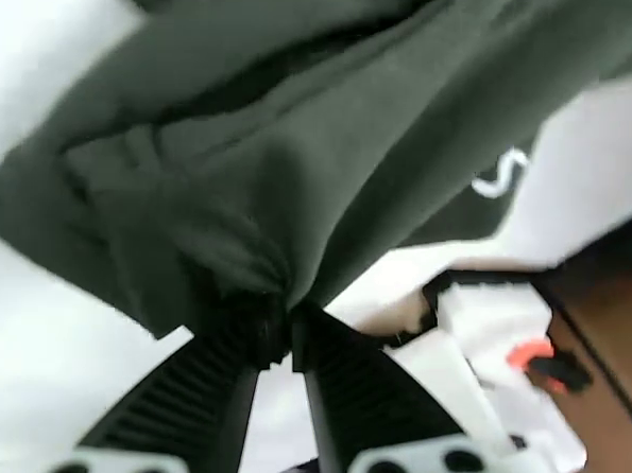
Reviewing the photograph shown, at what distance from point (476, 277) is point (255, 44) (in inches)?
5.97

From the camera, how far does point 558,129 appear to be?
0.548ft

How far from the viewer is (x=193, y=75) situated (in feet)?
0.36

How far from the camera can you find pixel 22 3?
0.10 meters

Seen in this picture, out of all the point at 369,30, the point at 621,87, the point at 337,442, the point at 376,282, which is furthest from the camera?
the point at 376,282

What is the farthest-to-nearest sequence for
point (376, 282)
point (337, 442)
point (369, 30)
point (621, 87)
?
point (376, 282)
point (621, 87)
point (369, 30)
point (337, 442)

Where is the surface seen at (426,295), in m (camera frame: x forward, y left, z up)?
(0.220, -0.050, -0.027)

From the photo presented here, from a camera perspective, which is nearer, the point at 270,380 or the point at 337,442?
the point at 337,442

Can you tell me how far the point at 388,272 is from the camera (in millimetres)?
197

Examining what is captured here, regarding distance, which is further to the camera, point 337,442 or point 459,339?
point 459,339

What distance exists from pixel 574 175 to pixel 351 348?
129 millimetres

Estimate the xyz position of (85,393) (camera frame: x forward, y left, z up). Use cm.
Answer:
(19.5, 9.4, -6.4)

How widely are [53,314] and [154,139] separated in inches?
3.21

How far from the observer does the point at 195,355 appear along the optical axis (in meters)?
0.10

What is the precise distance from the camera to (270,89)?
0.12m

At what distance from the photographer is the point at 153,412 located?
0.284 ft

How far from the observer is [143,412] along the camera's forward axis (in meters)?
0.09

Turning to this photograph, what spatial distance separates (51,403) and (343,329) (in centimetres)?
14.3

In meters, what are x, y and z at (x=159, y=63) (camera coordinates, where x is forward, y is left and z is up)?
(0.107, 0.035, 0.039)

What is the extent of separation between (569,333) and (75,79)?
0.26 metres

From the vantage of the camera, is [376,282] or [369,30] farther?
[376,282]

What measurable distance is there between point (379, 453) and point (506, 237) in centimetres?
14.9

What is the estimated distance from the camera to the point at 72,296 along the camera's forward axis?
0.513ft
